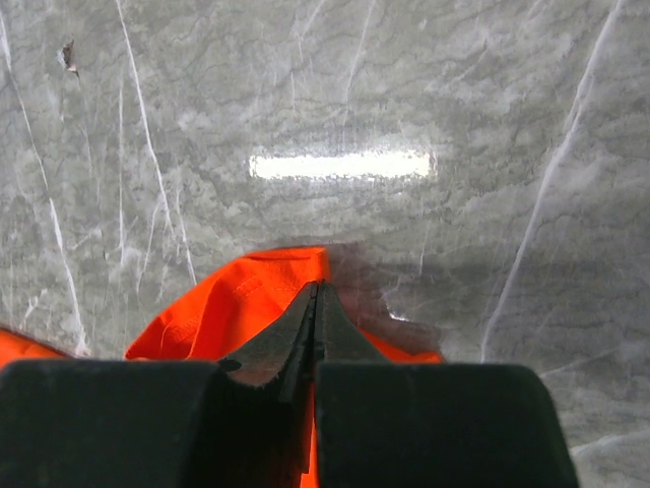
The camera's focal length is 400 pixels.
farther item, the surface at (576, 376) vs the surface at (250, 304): The surface at (250, 304).
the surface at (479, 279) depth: 15 centimetres.
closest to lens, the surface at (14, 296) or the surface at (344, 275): The surface at (344, 275).
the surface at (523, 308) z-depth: 14 centimetres.
